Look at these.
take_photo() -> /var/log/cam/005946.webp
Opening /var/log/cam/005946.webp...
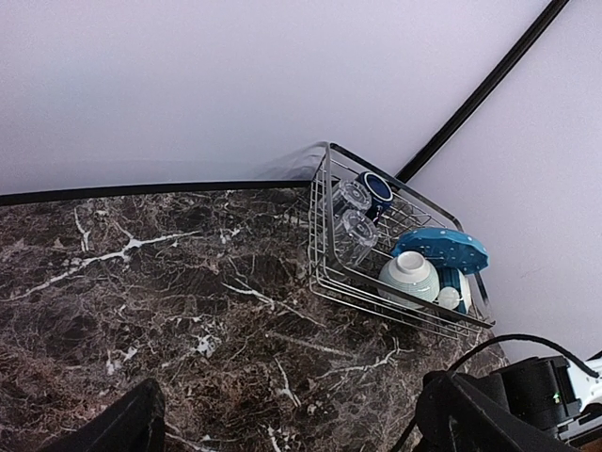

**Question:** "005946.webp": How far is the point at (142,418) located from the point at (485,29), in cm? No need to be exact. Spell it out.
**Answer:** eighty-three centimetres

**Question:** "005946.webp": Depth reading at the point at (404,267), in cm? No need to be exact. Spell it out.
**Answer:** fifty centimetres

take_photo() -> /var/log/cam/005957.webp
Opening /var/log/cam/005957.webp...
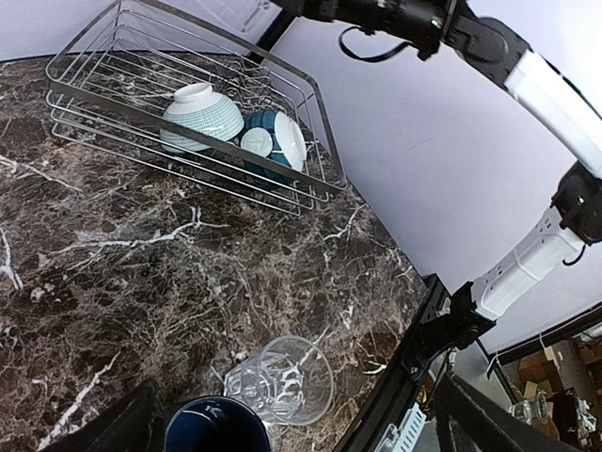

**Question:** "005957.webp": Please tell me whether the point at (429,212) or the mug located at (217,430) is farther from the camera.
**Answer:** the point at (429,212)

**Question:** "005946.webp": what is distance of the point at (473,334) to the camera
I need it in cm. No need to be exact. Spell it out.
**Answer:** sixty-seven centimetres

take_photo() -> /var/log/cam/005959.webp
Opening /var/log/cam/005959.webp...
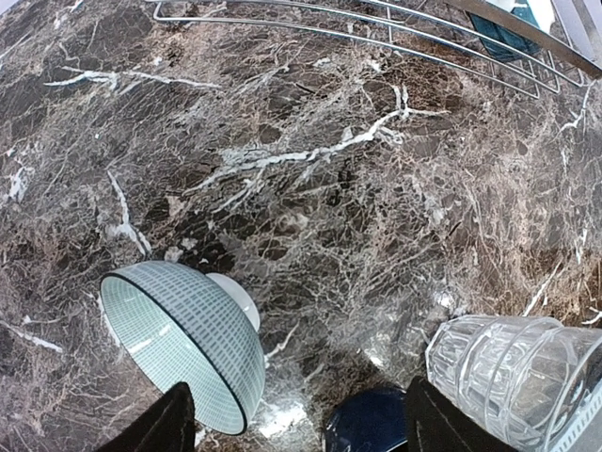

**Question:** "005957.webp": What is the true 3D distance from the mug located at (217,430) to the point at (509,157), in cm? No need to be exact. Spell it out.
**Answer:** sixty-seven centimetres

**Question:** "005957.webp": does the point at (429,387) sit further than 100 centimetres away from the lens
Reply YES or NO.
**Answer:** NO

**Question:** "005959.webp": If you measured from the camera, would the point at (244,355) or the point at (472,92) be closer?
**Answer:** the point at (244,355)

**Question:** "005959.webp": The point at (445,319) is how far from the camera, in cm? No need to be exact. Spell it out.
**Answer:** twenty-three centimetres

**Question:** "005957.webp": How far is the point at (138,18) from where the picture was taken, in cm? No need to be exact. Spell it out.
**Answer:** forty-five centimetres

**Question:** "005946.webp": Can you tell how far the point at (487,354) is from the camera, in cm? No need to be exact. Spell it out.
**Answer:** sixty-five centimetres

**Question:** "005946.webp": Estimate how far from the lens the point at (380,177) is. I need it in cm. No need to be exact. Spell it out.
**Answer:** sixty-seven centimetres

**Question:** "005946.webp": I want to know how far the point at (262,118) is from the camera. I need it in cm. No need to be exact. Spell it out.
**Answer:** fifty centimetres

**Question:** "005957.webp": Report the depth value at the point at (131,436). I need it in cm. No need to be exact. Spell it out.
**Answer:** seven centimetres

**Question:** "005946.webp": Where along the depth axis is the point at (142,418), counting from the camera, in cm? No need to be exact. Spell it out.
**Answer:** seven centimetres

